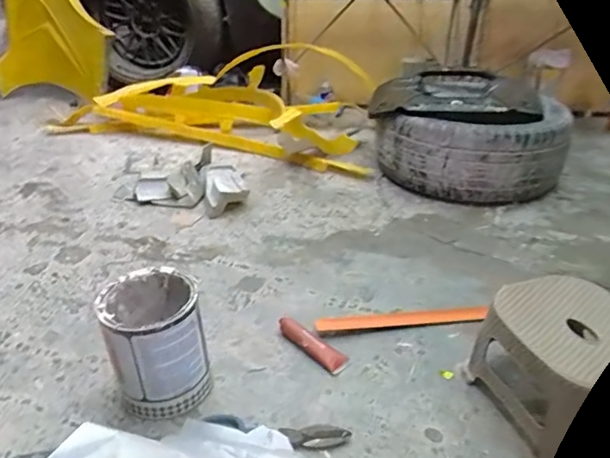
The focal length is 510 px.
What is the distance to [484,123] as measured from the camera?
157.7cm

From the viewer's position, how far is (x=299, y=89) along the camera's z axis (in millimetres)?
2482

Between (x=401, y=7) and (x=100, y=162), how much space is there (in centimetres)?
131.8

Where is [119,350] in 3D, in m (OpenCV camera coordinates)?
(-0.296, 0.195, 0.822)

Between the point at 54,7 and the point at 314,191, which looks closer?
the point at 314,191

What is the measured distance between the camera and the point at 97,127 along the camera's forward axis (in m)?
2.133

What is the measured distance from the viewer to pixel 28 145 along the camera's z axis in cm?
210.7

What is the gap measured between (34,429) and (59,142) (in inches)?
59.12

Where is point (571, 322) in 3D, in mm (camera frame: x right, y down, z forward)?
(440, 154, 850)

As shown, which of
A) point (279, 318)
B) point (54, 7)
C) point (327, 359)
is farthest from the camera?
point (54, 7)

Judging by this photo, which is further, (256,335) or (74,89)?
(74,89)

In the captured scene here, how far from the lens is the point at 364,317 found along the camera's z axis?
110.9 centimetres

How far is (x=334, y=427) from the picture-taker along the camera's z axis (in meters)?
0.858

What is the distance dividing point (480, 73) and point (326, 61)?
67.6 centimetres

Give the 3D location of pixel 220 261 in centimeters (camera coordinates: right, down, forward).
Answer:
(-21.4, 8.2, 129.9)

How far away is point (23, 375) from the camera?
0.961 metres

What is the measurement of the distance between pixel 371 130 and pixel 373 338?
1350mm

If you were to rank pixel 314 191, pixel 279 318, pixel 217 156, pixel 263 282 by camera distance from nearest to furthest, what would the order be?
1. pixel 279 318
2. pixel 263 282
3. pixel 314 191
4. pixel 217 156

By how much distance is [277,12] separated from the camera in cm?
231.3

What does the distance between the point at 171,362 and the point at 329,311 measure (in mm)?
427

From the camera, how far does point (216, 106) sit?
83.88 inches

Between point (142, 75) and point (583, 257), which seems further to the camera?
point (142, 75)

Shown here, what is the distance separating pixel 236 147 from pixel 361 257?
86.5 cm
